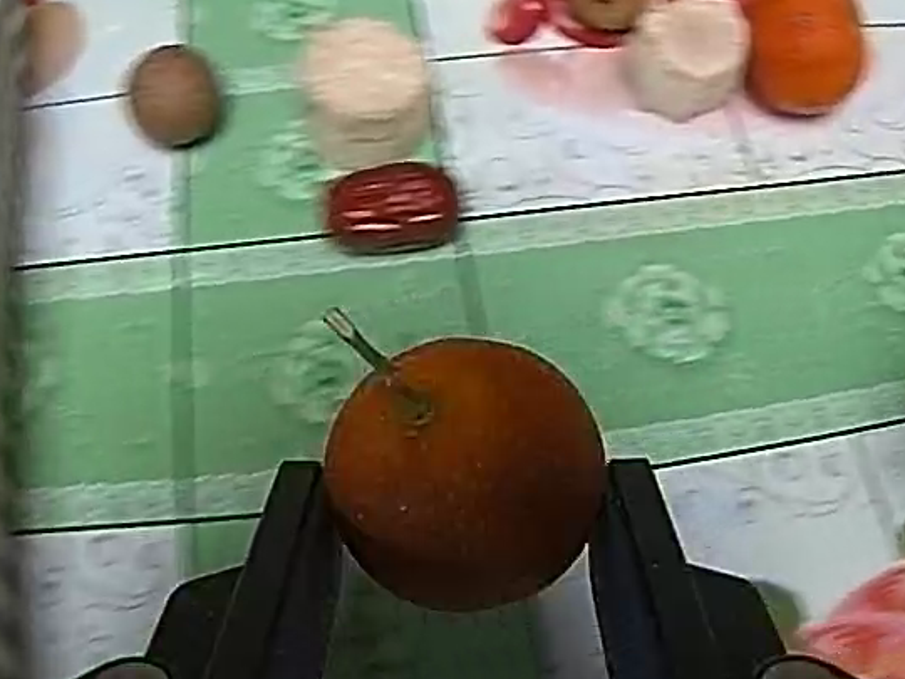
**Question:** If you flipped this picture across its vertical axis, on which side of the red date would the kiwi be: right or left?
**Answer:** right

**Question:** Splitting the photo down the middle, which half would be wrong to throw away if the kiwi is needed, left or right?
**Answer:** left

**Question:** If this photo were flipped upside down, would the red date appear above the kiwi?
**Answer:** yes

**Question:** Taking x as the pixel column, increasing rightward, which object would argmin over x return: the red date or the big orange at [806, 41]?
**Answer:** the red date

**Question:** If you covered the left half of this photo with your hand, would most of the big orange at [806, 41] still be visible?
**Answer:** yes

